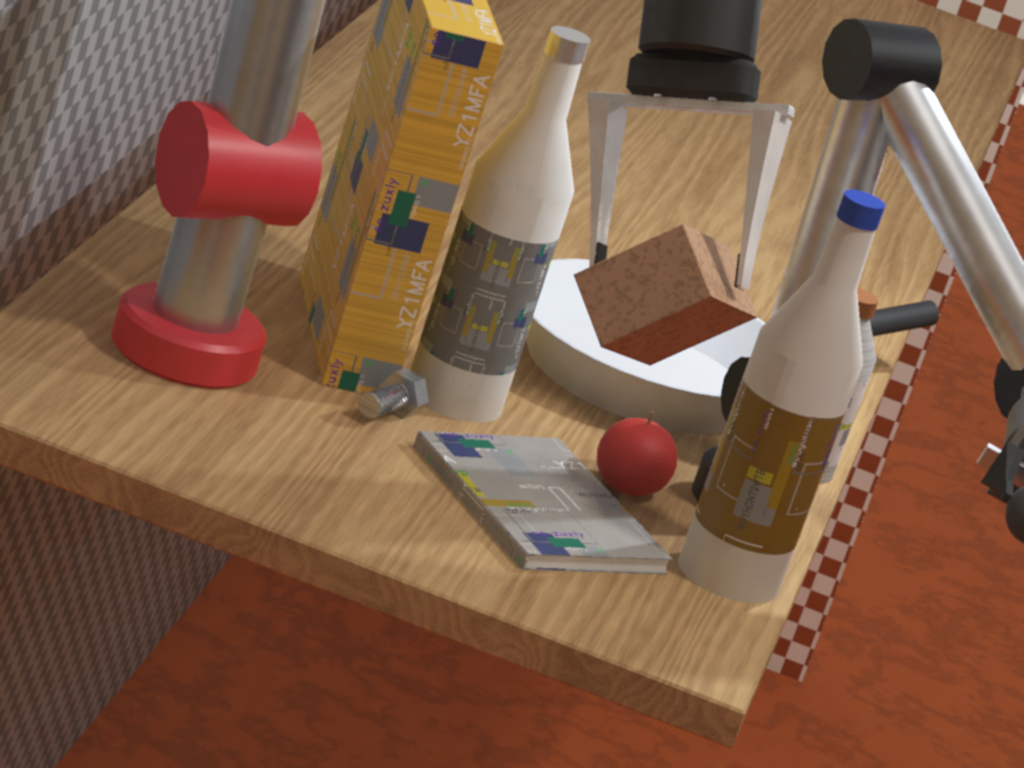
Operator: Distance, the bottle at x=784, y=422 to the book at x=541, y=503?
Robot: Around 0.6 feet
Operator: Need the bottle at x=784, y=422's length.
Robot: Around 1.0 feet
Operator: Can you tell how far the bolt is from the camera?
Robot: Around 8.7 feet
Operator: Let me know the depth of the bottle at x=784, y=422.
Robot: Around 8.3 feet
